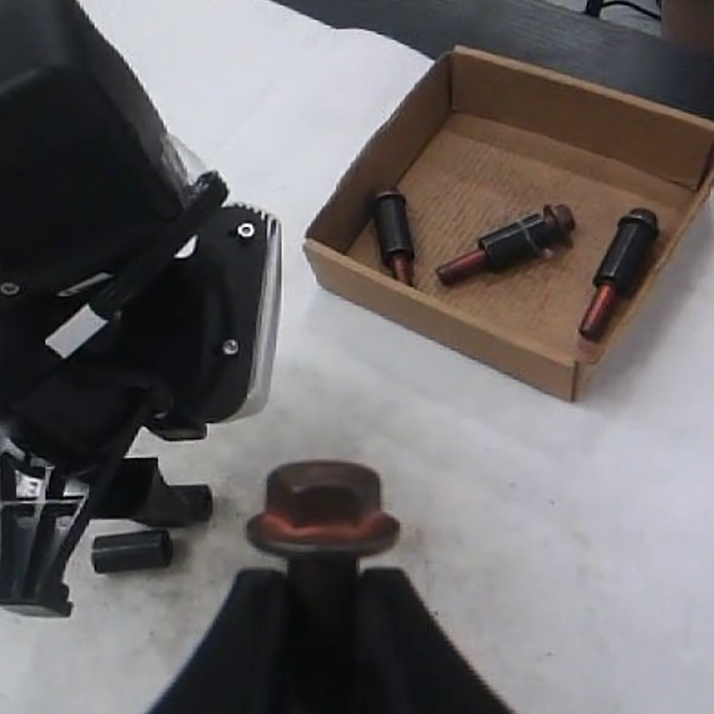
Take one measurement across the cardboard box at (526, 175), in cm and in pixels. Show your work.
Actual span ≈ 15.7 cm
Endpoints: (446, 345), (572, 79)
Apparent span = √((572 − 446)² + (345 − 79)²) = 294 px
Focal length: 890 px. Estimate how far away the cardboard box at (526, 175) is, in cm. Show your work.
Depth = focal length × actual span ÷ apparent span = 890 × 15.7 ÷ 294 = 47.5 cm
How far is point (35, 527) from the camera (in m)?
0.309
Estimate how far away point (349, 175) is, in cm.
46.9
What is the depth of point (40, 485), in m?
0.315
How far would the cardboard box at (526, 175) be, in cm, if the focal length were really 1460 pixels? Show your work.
Depth = focal length × actual span ÷ apparent span = 1460 × 15.7 ÷ 294 = 78.0 cm
